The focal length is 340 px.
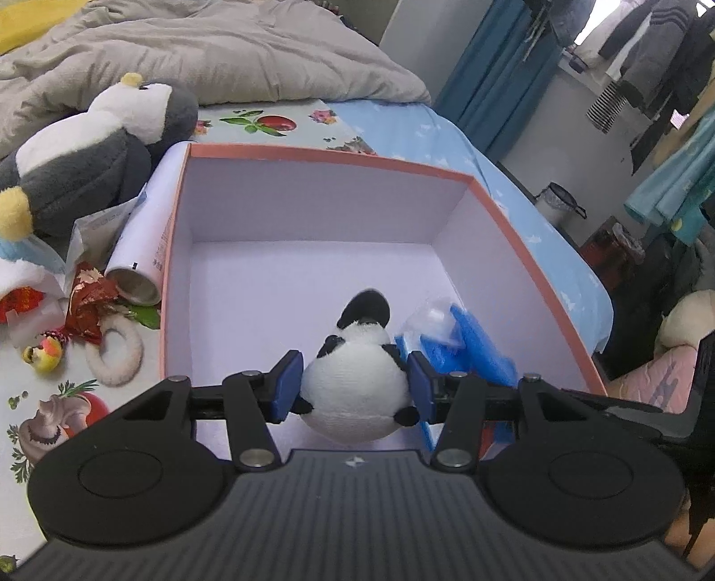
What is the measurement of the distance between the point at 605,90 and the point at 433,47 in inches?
43.80

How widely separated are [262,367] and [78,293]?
173 millimetres

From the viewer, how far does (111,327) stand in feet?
0.77

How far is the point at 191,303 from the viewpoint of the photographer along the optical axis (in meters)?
0.28

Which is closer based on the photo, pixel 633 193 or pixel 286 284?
pixel 286 284

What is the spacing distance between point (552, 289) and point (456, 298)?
0.440 ft

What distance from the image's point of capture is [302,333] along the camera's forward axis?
0.30 metres

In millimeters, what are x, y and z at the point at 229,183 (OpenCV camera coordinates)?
(-112, -86, 273)

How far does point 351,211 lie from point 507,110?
6.672 feet

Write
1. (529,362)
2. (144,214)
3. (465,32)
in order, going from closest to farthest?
(144,214) < (529,362) < (465,32)

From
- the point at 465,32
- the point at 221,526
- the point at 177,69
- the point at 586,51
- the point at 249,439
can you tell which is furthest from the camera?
the point at 465,32

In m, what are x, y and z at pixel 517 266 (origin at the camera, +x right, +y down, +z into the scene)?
(0.158, -0.015, 0.305)

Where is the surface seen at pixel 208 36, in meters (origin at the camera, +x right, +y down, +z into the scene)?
(-0.282, -0.465, 0.461)

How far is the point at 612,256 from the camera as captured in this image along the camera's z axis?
4.048 feet

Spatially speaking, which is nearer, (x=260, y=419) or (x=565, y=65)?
(x=260, y=419)

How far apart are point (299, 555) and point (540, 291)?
0.998 feet

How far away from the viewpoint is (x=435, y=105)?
214.0 cm

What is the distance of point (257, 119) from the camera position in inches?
19.92

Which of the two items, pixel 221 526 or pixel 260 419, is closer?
pixel 221 526

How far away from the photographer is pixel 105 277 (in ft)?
0.74

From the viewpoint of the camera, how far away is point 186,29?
460 millimetres

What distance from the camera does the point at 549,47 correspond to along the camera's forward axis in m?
1.35

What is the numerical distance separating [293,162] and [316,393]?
0.21 meters
